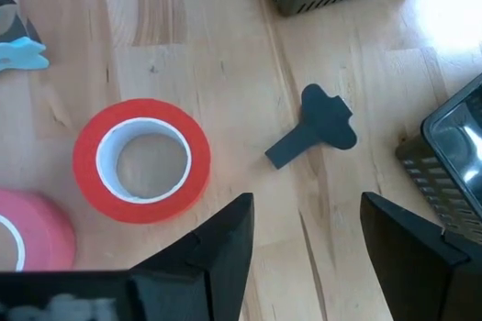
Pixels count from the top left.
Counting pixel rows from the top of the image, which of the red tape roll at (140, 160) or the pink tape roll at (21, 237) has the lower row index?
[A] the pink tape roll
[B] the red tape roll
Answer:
B
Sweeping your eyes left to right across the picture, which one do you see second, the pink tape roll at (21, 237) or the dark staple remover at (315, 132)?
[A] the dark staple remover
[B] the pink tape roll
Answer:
A
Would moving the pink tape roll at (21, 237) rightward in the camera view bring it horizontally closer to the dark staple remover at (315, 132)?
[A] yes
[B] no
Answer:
A
